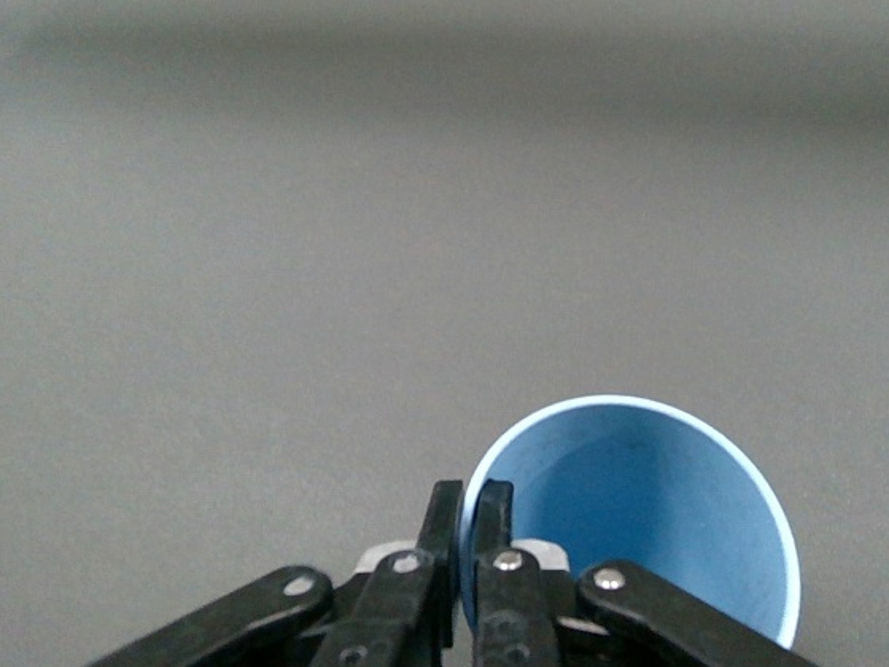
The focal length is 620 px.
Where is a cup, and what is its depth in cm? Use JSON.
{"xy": [621, 476], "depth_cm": 17.9}
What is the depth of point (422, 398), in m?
0.284
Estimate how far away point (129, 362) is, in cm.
30.2
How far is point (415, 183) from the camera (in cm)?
35.9
